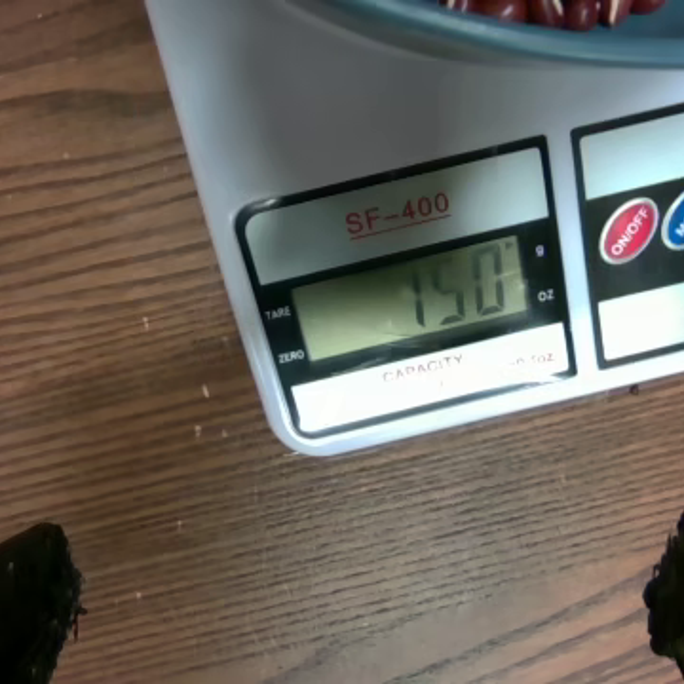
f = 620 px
Input: Which way should the wrist camera pan, left or right, to bring the display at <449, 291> to the middle of the image?
[A] left
[B] right
Output: [B]
Input: Suppose the scale at <521, 236> gets bumped rightward in the photo. Does that move it toward the centre?
[A] no
[B] yes
Output: [A]
